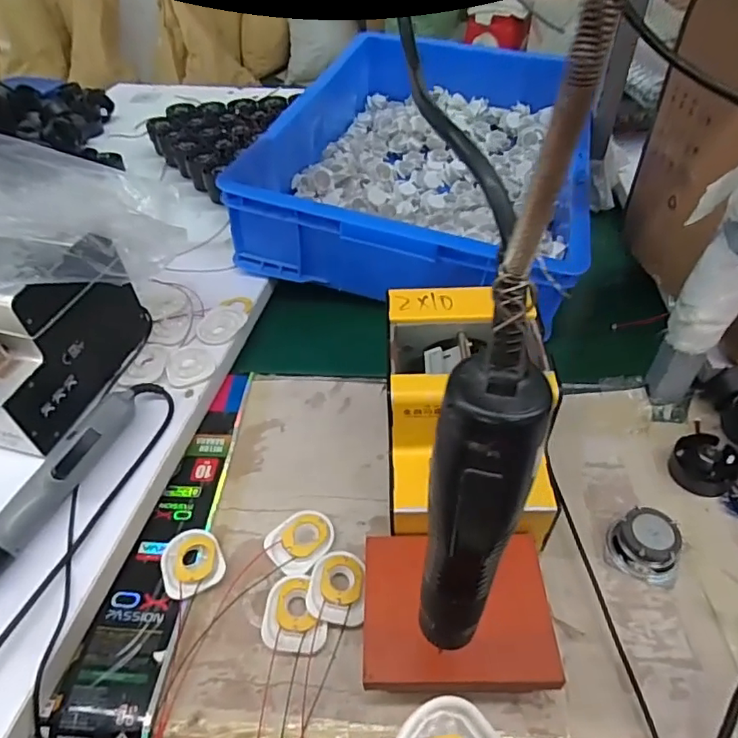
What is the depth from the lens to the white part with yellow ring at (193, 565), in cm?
46.1
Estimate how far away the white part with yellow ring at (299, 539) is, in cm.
47.3
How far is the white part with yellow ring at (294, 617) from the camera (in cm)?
42.3
